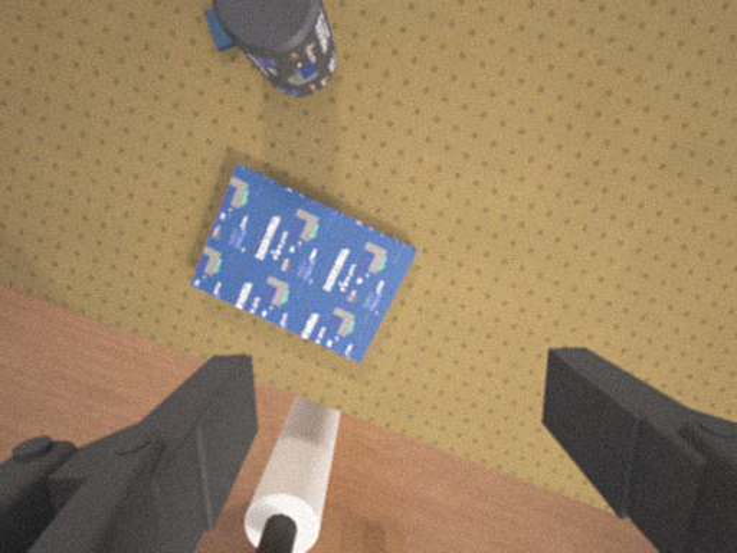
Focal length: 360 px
> Check whether the distance from the camera to the block at 216,32 is below 20 centimetres.
no
> Distance, the block at 216,32 to the can at 282,41?
approximately 14.0 centimetres
> Would the book at 301,264 be farther from the viewpoint than the can at 282,41?
yes
> I want the one farther from the camera, the spot at 661,386 or the spot at 703,6.
the spot at 661,386
> How far is the spot at 550,290 from me, looking through this camera?
approximately 39.1 centimetres
